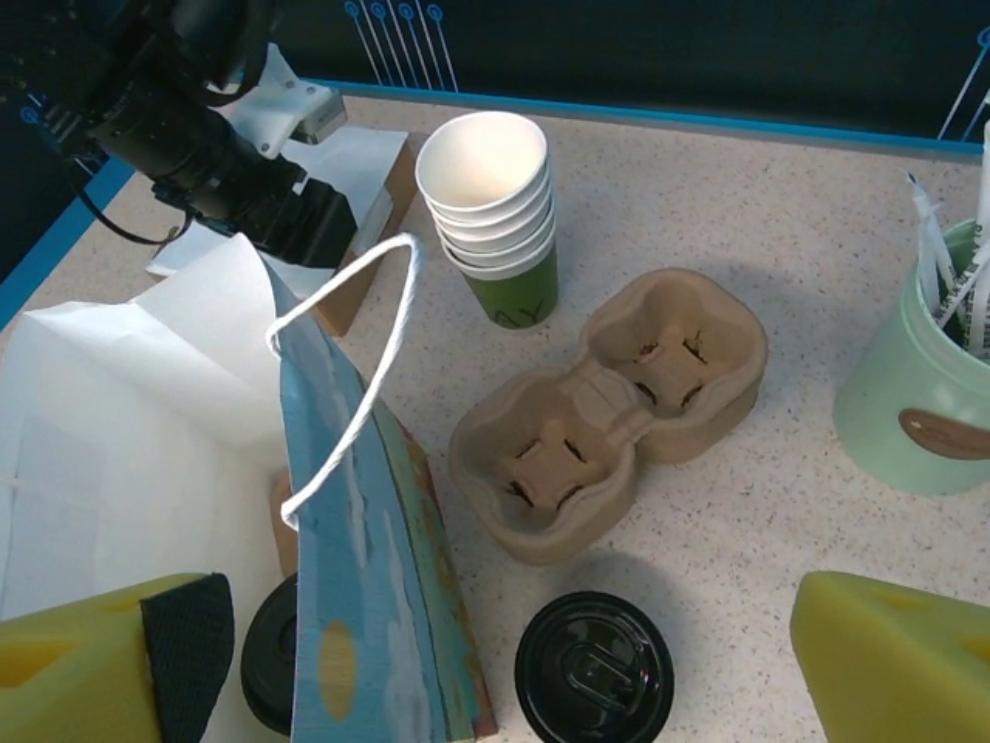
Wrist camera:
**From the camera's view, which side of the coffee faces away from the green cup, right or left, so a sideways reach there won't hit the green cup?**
left

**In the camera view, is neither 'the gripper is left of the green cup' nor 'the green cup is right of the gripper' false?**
yes

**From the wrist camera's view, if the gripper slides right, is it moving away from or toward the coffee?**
away from

